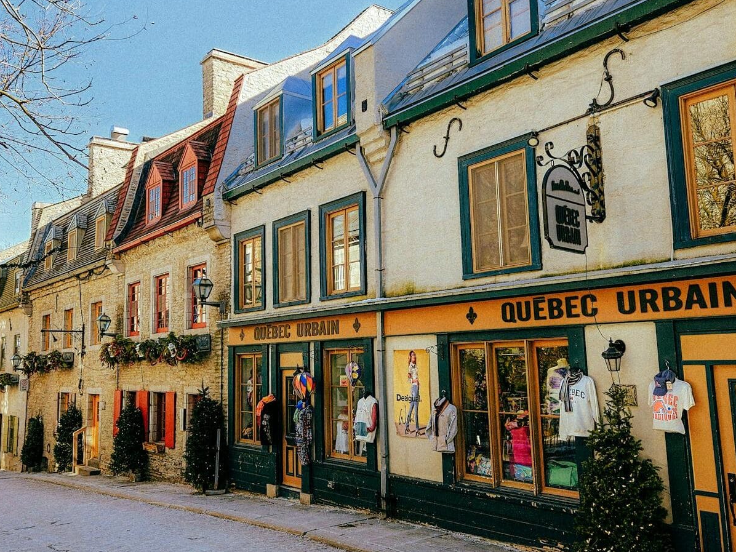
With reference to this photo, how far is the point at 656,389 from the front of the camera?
7.47 metres

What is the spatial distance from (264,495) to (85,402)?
10662 mm

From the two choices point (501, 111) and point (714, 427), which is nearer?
point (714, 427)

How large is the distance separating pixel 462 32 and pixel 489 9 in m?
1.78

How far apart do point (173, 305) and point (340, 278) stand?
269 inches

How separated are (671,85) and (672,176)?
1.01 m

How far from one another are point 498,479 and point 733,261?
4152 millimetres

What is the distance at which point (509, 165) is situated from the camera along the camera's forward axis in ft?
31.2

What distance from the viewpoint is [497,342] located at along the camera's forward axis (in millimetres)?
9431

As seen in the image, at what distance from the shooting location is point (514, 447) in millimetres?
9224

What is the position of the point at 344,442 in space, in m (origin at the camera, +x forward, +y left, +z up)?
(12.21, 0.41, -2.89)

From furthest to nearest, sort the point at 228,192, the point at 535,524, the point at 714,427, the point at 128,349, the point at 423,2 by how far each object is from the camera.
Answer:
the point at 128,349
the point at 228,192
the point at 423,2
the point at 535,524
the point at 714,427

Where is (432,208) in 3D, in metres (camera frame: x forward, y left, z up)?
(10.57, -0.97, 1.02)

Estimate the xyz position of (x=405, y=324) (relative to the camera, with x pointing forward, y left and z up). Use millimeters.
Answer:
(10834, -577, -748)

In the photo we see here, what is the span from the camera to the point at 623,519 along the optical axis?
7280mm

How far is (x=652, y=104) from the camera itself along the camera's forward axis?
7.85 metres

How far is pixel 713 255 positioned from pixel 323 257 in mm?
7046

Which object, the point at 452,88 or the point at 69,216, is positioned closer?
the point at 452,88

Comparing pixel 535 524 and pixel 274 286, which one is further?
pixel 274 286

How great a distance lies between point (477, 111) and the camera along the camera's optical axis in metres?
9.92

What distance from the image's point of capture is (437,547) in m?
9.08

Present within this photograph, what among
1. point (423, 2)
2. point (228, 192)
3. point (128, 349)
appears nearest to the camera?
point (423, 2)

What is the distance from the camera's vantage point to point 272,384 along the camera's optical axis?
14.0m
